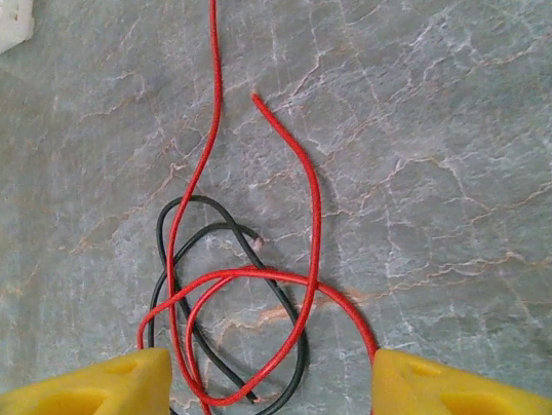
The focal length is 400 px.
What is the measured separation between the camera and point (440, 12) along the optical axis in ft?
0.43

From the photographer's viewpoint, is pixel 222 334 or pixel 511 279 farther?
pixel 222 334

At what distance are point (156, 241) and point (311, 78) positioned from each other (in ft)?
0.43

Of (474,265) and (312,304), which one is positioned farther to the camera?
(312,304)

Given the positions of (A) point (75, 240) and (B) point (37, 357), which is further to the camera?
(B) point (37, 357)

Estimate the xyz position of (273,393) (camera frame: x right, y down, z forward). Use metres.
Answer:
(-0.001, 0.077, 0.164)

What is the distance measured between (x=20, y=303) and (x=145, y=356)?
1.265 ft

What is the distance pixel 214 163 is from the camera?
0.20 m

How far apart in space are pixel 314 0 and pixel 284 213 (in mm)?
89

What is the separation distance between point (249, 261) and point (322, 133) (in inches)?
2.56

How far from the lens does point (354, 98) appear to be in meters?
0.15

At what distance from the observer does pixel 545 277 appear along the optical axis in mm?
106

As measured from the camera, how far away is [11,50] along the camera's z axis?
1.566 feet

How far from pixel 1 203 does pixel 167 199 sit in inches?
13.52

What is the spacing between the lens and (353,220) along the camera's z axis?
0.481 feet

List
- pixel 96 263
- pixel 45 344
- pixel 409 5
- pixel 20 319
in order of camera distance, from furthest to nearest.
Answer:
pixel 20 319 → pixel 45 344 → pixel 96 263 → pixel 409 5

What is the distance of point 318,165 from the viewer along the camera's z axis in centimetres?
15.9

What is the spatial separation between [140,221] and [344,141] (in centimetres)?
14.9

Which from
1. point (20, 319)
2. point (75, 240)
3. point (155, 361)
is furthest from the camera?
point (20, 319)

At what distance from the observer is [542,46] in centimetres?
11.2

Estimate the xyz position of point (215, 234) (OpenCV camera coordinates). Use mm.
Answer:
(-30, 13, 198)

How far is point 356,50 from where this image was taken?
0.15 meters

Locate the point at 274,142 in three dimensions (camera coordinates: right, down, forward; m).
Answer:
(-0.001, -0.028, 0.176)
